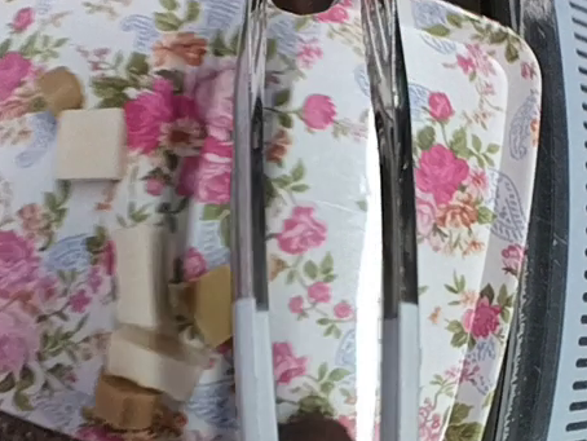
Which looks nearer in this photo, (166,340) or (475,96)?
(166,340)

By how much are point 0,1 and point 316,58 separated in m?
0.167

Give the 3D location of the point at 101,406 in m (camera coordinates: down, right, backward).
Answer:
(0.065, -0.070, -0.140)

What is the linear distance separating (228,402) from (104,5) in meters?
0.184

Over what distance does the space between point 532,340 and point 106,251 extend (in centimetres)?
18.7

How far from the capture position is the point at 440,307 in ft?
0.568

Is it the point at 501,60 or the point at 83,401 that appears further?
the point at 501,60

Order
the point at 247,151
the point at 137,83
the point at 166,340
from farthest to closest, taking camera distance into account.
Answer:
the point at 137,83, the point at 166,340, the point at 247,151

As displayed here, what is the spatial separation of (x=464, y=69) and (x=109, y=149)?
15.6 cm

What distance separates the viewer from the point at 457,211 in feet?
0.584

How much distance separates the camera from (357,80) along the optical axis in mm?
181

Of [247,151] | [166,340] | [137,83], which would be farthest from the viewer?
[137,83]

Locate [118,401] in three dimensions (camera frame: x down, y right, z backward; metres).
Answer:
(0.062, -0.062, -0.139)

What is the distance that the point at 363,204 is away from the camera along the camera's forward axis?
17.5 centimetres

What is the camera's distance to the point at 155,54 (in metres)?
0.177

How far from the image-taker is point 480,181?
18.0 centimetres

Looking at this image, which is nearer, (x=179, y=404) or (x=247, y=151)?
(x=247, y=151)

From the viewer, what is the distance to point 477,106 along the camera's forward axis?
18.5 centimetres

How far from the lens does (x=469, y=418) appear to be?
159mm

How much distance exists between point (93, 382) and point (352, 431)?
10.8cm

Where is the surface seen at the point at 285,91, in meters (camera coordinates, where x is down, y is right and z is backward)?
(-0.053, -0.004, -0.178)

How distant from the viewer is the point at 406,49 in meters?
0.185

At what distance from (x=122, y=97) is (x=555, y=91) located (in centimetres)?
20.4
